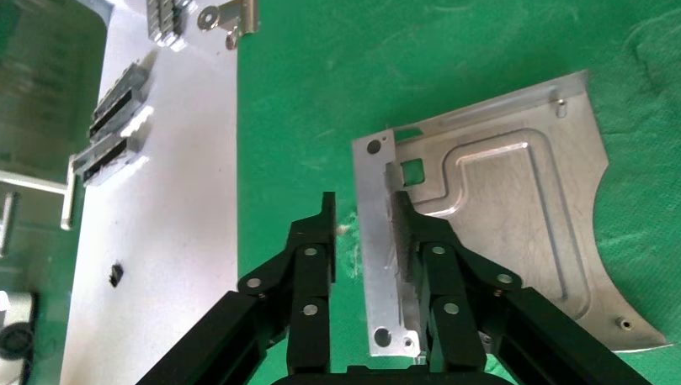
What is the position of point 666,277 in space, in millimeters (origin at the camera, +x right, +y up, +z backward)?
(133, -35, -149)

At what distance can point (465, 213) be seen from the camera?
0.631 feet

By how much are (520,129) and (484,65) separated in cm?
4.5

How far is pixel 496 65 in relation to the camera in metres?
0.20

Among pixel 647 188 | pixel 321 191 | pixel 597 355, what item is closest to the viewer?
pixel 597 355

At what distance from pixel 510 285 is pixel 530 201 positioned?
0.09 m

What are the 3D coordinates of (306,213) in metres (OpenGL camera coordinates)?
(-0.022, -0.014, -0.240)

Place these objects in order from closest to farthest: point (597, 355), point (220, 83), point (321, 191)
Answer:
point (597, 355), point (321, 191), point (220, 83)

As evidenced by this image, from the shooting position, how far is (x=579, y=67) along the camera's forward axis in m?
0.18

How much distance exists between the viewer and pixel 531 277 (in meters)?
0.17

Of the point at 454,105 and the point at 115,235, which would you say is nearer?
the point at 454,105

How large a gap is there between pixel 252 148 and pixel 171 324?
0.31 meters

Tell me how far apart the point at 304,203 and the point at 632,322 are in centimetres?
17.8

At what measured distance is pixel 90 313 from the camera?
1.849ft

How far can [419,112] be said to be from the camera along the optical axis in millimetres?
220

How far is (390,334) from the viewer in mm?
167

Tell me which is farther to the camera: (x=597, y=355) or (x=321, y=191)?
(x=321, y=191)

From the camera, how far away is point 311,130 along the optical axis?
0.834 ft

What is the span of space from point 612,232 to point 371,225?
0.11m

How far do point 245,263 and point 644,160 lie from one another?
9.08 inches

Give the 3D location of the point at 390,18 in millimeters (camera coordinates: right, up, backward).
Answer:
(33, 117, -247)

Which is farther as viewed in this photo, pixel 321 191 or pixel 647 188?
pixel 321 191

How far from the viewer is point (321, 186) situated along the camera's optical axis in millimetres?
239
